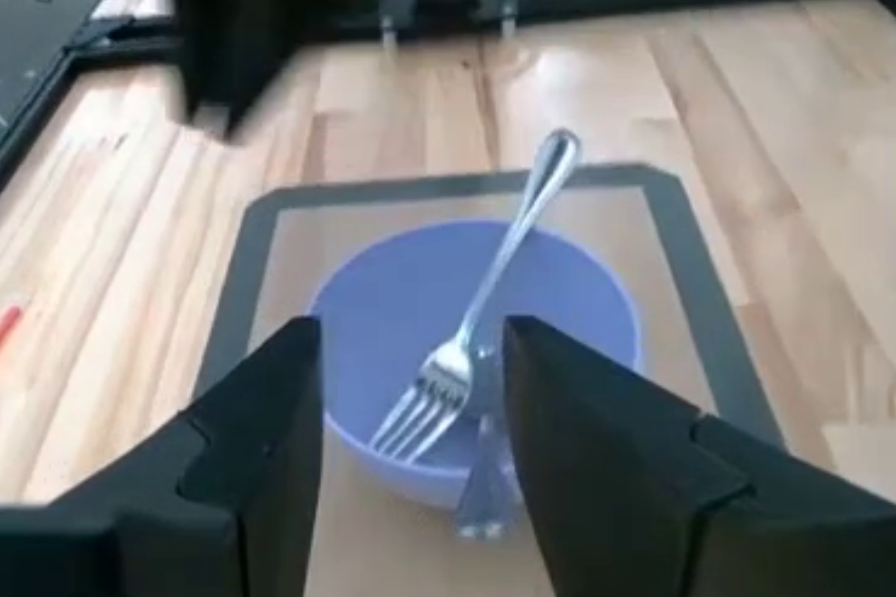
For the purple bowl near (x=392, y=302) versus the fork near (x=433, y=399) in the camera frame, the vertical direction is up.
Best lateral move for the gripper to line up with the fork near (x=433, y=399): right.
